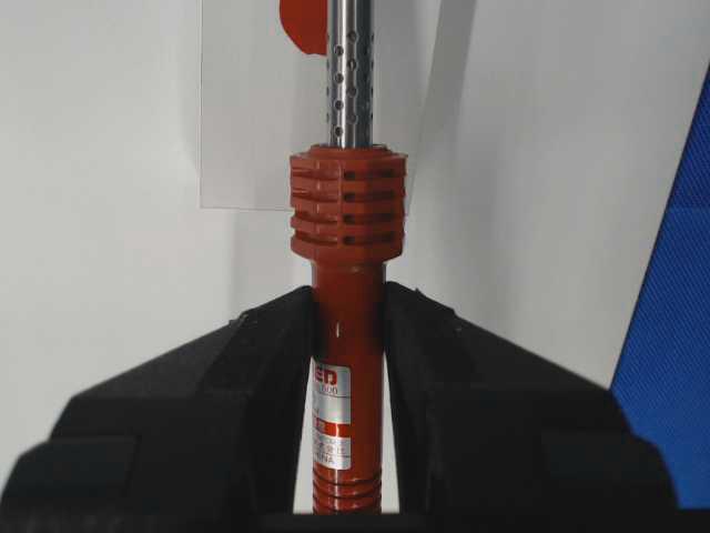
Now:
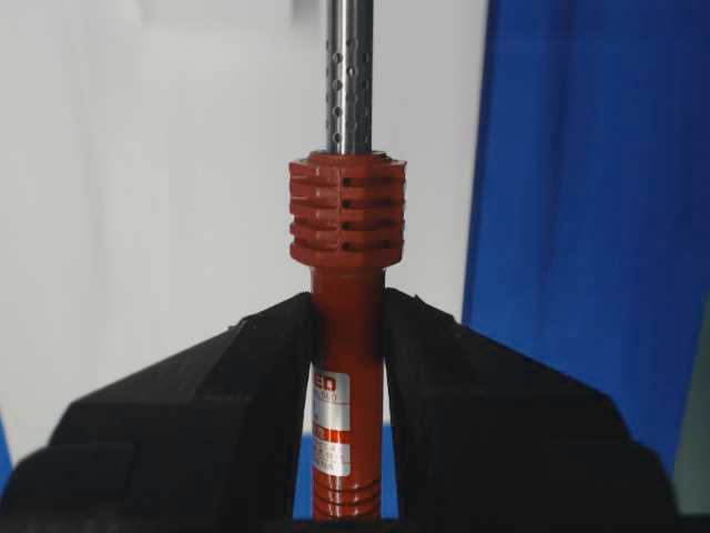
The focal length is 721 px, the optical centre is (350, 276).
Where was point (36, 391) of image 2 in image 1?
out of view
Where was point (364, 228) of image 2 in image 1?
moved
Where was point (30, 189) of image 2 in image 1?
[45, 389]
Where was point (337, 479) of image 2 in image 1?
moved
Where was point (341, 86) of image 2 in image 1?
moved
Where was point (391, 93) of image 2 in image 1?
[528, 298]
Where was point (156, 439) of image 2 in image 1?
on the gripper
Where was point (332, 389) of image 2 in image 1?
moved
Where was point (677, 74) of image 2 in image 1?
out of view
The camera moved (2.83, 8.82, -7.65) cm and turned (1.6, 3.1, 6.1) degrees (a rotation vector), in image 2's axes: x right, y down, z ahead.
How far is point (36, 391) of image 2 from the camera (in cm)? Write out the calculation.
Same point in image 1: out of view, so can't triangulate
Depth by eye: about 33.4 cm
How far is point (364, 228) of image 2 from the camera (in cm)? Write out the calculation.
Same point in image 1: it moved, so can't triangulate
Depth by eye: about 14.9 cm
